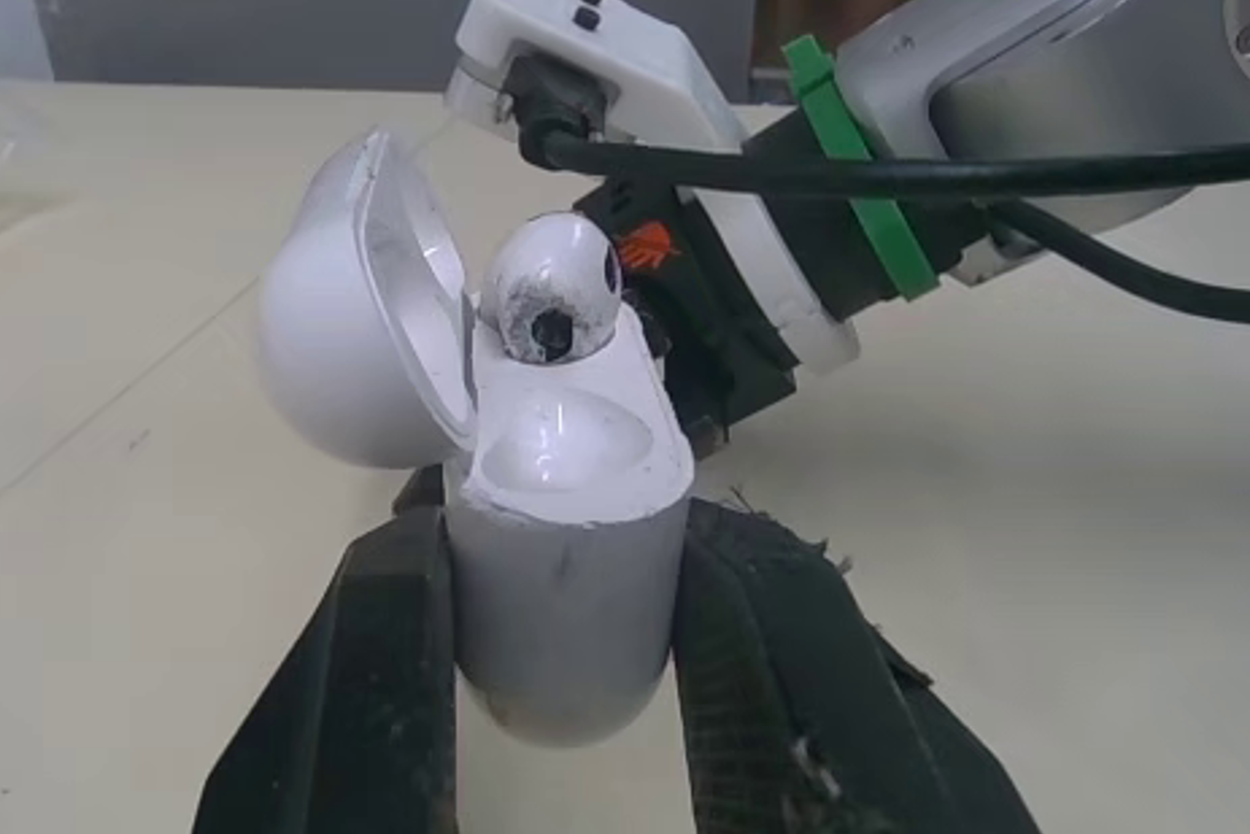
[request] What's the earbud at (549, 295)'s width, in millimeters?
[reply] I'd put it at 13 millimeters.
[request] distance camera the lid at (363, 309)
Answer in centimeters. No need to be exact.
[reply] The camera is 9 centimeters from the lid at (363, 309).
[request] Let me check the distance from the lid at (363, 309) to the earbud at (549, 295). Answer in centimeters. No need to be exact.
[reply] Around 2 centimeters.
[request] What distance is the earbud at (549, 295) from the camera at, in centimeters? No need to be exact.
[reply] Maybe 10 centimeters.
